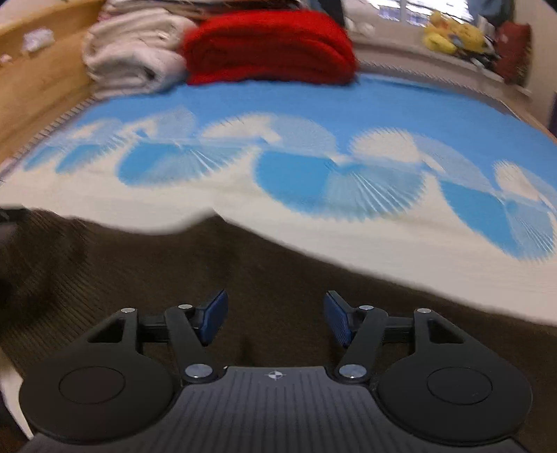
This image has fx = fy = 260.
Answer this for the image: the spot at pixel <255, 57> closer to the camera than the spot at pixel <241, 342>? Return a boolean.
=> False
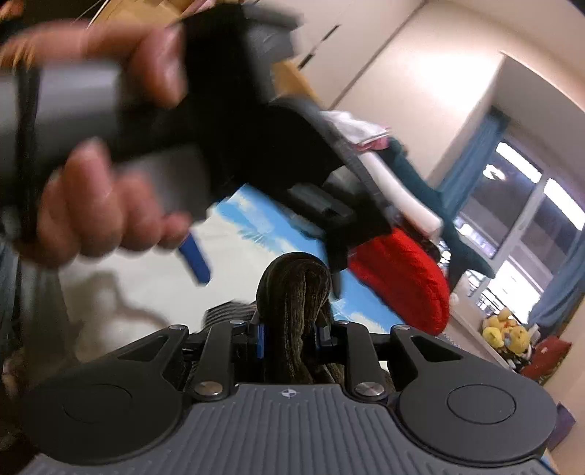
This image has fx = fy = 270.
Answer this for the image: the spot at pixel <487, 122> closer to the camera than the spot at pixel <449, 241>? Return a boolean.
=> False
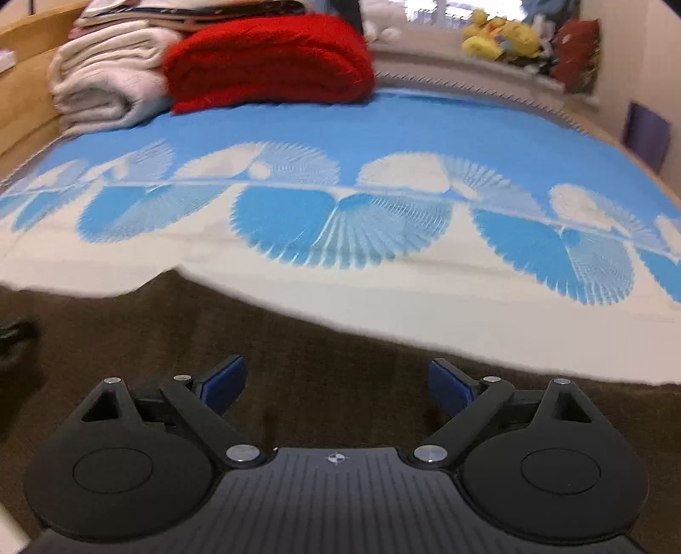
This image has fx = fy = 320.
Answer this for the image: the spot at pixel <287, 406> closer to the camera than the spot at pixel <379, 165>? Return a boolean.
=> True
